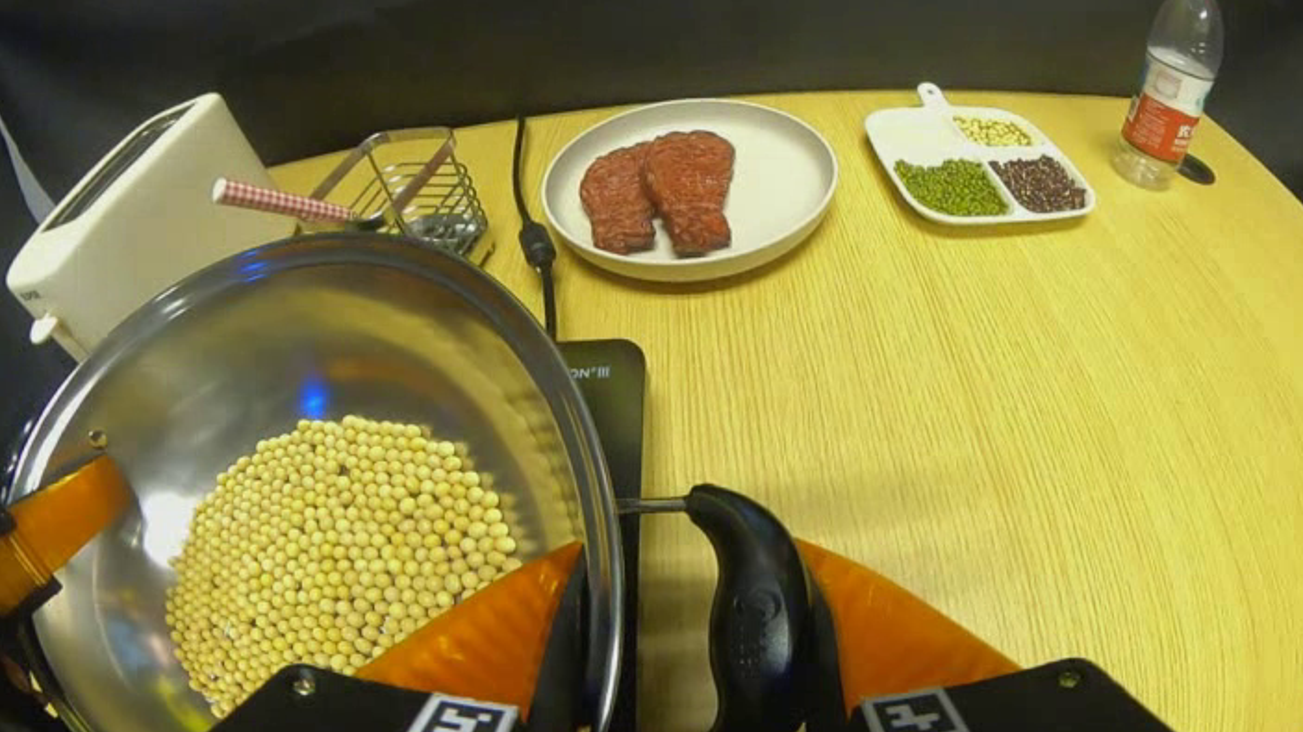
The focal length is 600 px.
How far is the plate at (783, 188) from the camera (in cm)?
42.3
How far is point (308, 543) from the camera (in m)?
0.179
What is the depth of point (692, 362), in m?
0.328
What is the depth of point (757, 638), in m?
0.096
